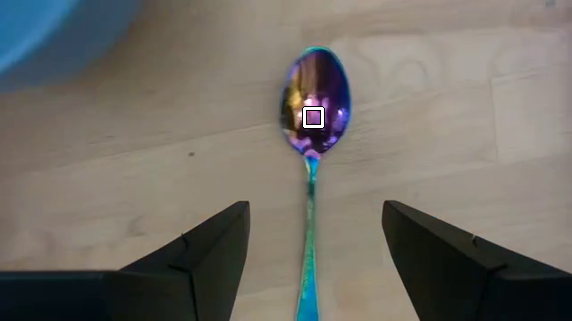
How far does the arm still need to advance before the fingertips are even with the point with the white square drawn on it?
~1.9 inches
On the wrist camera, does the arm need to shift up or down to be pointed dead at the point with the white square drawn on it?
up
